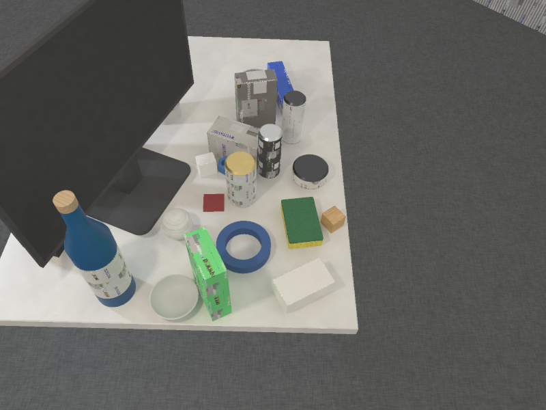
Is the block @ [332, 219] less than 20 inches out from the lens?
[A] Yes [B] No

[B]

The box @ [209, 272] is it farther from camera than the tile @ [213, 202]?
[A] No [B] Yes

[A]

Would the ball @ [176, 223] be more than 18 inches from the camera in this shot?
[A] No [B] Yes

[B]

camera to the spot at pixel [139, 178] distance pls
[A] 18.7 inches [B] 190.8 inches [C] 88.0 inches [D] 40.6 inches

[D]

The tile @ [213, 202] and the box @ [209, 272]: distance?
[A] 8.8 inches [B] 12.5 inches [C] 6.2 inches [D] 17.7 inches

[B]

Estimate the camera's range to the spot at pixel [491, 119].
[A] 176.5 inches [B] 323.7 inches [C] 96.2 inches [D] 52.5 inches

[C]

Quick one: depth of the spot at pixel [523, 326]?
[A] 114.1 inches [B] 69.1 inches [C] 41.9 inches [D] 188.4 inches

[B]

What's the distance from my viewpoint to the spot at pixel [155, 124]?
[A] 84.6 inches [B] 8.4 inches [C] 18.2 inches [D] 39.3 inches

[D]

